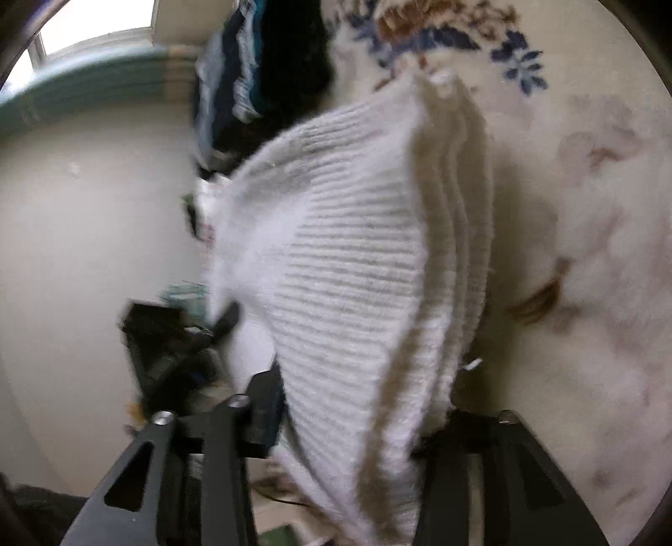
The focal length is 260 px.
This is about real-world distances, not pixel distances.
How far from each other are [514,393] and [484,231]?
0.077 metres

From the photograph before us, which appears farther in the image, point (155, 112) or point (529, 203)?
point (155, 112)

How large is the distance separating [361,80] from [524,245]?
0.166m

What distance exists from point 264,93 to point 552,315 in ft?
0.844

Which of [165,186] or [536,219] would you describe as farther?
[165,186]

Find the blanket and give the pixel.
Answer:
(596, 252)

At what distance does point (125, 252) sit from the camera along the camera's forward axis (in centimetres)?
155.4

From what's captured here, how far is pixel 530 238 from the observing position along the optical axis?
0.282 feet

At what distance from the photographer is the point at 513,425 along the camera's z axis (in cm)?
6.2

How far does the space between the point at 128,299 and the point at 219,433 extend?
2.217m

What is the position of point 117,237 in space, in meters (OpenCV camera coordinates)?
(-1.734, -0.364, 1.504)

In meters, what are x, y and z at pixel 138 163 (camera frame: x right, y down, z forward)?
(-1.586, -0.972, 1.471)

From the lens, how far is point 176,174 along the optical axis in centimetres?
170.0

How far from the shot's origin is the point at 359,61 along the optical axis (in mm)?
150

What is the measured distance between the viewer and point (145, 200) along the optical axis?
1.597m

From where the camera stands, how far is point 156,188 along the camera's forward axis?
162.9 cm

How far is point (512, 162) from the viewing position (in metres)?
0.086
